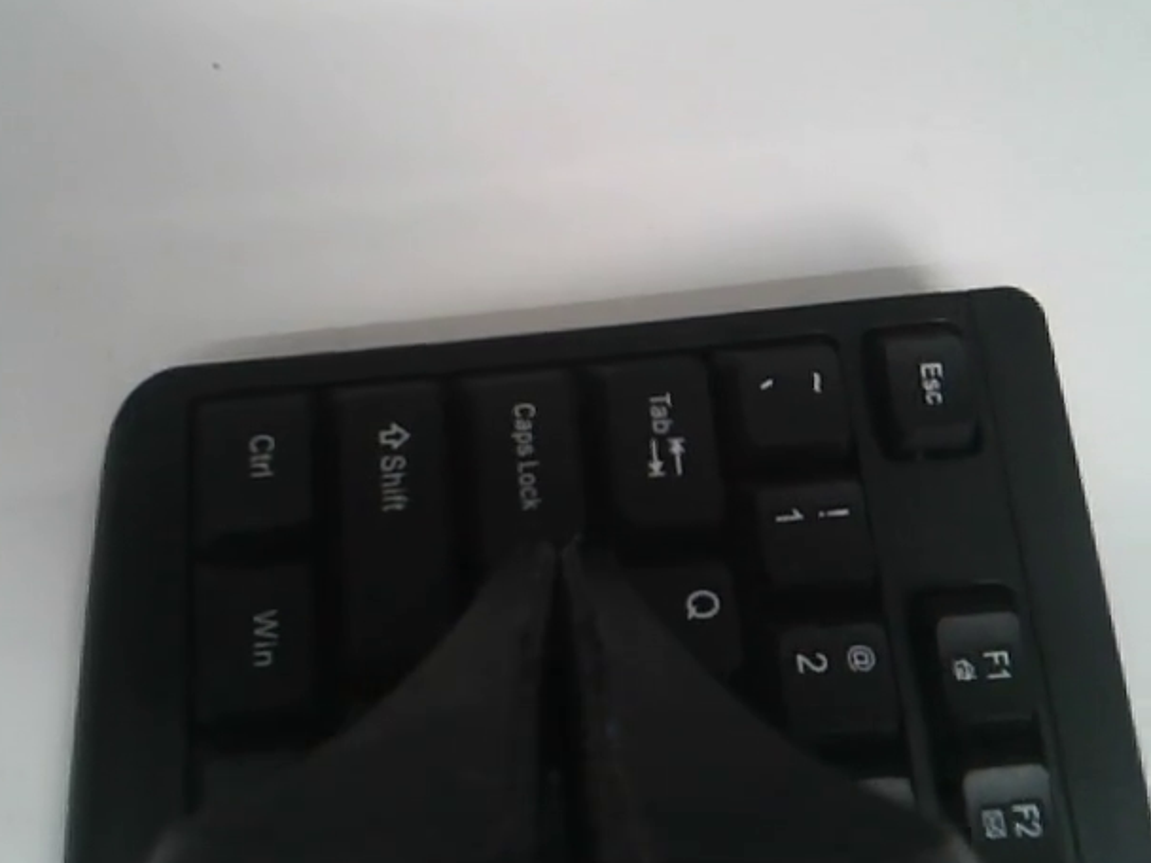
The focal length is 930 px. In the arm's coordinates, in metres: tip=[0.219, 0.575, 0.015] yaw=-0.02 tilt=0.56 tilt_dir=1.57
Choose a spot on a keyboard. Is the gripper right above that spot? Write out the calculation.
Keyboard: at (835, 489)
Going straight down, the gripper lands at: (554, 646)
Offset right in the picture ≈ 0.039 m
Offset up in the picture ≈ 0.023 m
Picture right, in the arm's axes = (cos(yaw), sin(yaw)) = (cos(-0.02), sin(-0.02)) = (1.000, -0.020)
Picture up, in the arm's axes = (-sin(yaw), cos(yaw)) = (0.020, 1.000)
Move = offset right * picture right + offset up * picture up = 0.039 * (1.000, -0.020) + 0.023 * (0.020, 1.000) = (0.039, 0.022) m
Target = tip + move = (0.219, 0.575) + (0.039, 0.022) = (0.258, 0.597) m
Distance to move = sqrt(0.039^2 + 0.022^2) = 0.045 m
Lined up (within 0.02 m)? 0.045 >= 0.02, so no
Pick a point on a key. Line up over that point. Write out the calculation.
Key: at (250, 441)
Going straight down, the gripper lands at: (554, 646)
Offset right in the picture ≈ -0.044 m
Offset up in the picture ≈ 0.028 m
Picture right, in the arm's axes = (cos(yaw), sin(yaw)) = (cos(-0.02), sin(-0.02)) = (1.000, -0.020)
Picture up, in the arm's axes = (-sin(yaw), cos(yaw)) = (0.020, 1.000)
Move = offset right * picture right + offset up * picture up = -0.044 * (1.000, -0.020) + 0.028 * (0.020, 1.000) = (-0.043, 0.029) m
Target = tip + move = (0.219, 0.575) + (-0.043, 0.029) = (0.176, 0.604) m
Distance to move = sqrt((-0.043)^2 + 0.029^2) = 0.052 m
Lined up already (within 0.02 m)? 0.052 >= 0.02, so no
